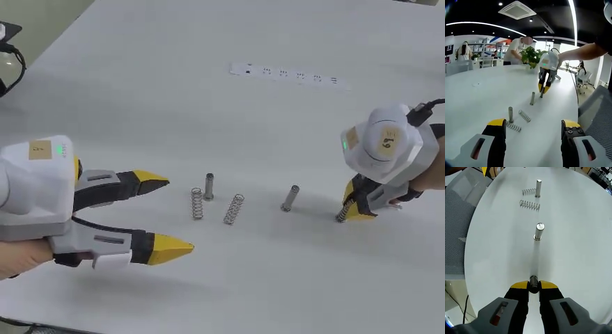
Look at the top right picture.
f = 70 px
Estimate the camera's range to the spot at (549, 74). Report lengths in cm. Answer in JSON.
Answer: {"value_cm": 32.5}
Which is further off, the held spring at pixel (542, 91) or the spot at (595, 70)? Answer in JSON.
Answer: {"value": "spot at (595, 70)"}
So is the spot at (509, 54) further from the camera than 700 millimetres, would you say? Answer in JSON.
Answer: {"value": true}
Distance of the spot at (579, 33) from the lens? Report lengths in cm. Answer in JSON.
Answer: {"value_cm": 256.9}
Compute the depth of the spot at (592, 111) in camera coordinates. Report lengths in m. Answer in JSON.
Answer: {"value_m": 0.206}
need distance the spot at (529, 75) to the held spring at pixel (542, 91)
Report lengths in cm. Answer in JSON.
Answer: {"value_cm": 42.5}
